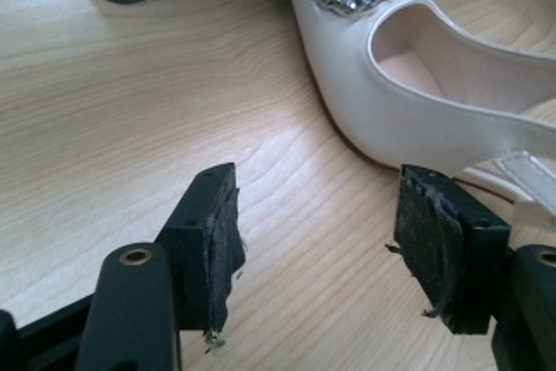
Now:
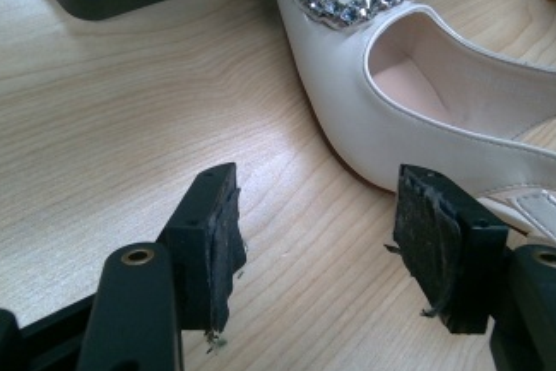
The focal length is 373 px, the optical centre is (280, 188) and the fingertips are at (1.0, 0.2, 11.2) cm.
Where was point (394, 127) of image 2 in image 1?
[394, 103]
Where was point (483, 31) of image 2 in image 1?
[483, 31]
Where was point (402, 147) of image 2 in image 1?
[402, 124]
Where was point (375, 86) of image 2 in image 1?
[377, 67]
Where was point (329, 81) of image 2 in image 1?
[335, 63]
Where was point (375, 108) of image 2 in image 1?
[377, 86]
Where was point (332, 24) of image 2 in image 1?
[339, 11]
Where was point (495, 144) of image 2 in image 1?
[484, 116]
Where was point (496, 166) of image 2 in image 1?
[485, 136]
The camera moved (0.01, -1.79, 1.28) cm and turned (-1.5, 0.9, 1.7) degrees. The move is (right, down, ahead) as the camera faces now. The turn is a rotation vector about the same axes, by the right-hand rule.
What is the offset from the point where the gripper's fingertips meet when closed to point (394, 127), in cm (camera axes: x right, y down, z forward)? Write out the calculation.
Match in image 1: (394, 103)
Lens distortion: small
With the camera's turn undone = (394, 103) rotated by (1.5, -0.9, -1.7) degrees = (386, 90)
Disparity in y = 90 − 127 = -37 px
Pixels from centre = 90 − 188 = -98 px
Depth = (focal length × move down − pixels from centre × move ahead) / disparity = (373 × (-1.79) − (-98) × 1.28) / (-37) = (-667.67 − (-125.44)) / (-37) = -542.23 / (-37) = 14.7 cm
Right of the camera = (x − centre x) × depth / focal length = (394 − 280) × 14.7 / 373 = 4.5 cm
Down from the camera = (y − centre y) × depth / focal length = (127 − 188) × 14.7 / 373 = -2.4 cm
Offset = (right, down, depth) − fingertips = (4.5, -2.4, 14.7) − (1.0, 0.2, 11.2) = (3.5, -2.6, 3.5) cm
Between the fingers? no
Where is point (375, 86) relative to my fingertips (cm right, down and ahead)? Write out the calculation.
Match in image 1: (377, 67)
Lens distortion: small
With the camera's turn undone = (377, 67) rotated by (1.5, -0.9, -1.7) degrees = (368, 54)
Disparity in y = 54 − 86 = -32 px
Pixels from centre = 54 − 188 = -134 px
Depth = (focal length × move down − pixels from centre × move ahead) / disparity = (373 × (-1.79) − (-134) × 1.28) / (-32) = (-667.67 − (-171.52)) / (-32) = -496.15 / (-32) = 15.5 cm
Right of the camera = (x − centre x) × depth / focal length = (375 − 280) × 15.5 / 373 = 3.9 cm
Down from the camera = (y − centre y) × depth / focal length = (86 − 188) × 15.5 / 373 = -4.2 cm
Offset = (right, down, depth) − fingertips = (3.9, -4.2, 15.5) − (1.0, 0.2, 11.2) = (2.9, -4.4, 4.3) cm
Between the fingers? no
